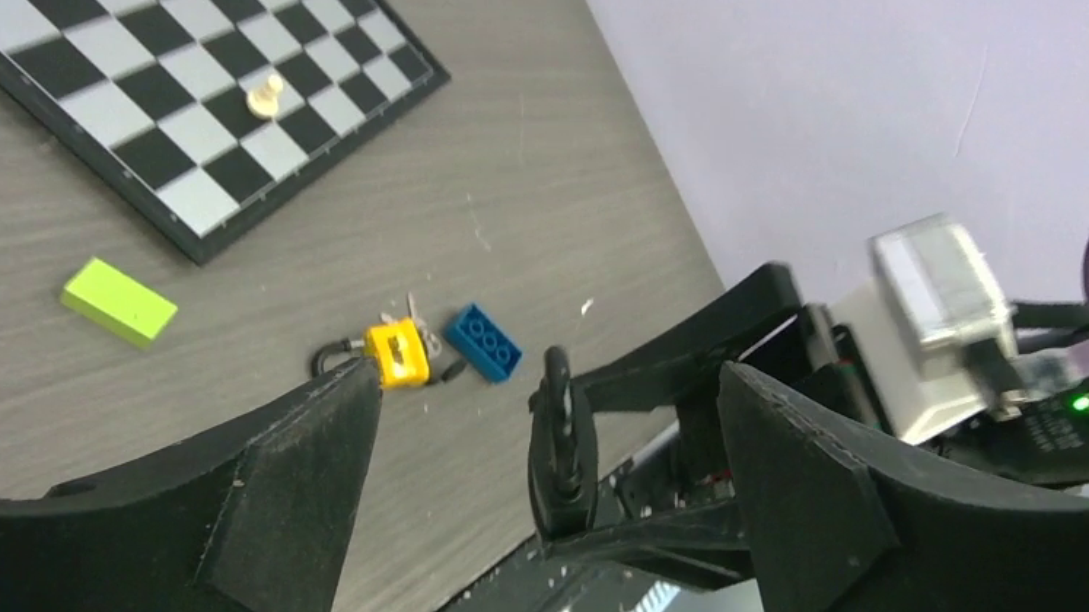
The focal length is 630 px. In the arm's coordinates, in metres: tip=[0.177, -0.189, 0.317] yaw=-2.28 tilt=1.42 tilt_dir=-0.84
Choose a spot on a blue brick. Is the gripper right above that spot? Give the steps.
Blue brick: pixel (474, 335)
Where the gripper would land: (192, 522)
Offset right in the picture ≈ 0.168 m
Offset up in the picture ≈ 0.159 m
Picture right, in the arm's axes = (cos(yaw), sin(yaw)) = (cos(-2.28), sin(-2.28)) = (-0.651, -0.759)
Picture up, in the arm's axes = (-sin(yaw), cos(yaw)) = (0.759, -0.651)
Move = offset right × picture right + offset up × picture up = 0.168 × (-0.651, -0.759) + 0.159 × (0.759, -0.651) = (0.011, -0.231) m
Target = tip + move = (0.177, -0.189) + (0.011, -0.231) = (0.188, -0.420) m
Distance to move = √(0.011² + (-0.231)²) = 0.231 m
Lined up (within 0.02 m)? 0.231 ≥ 0.02, so no
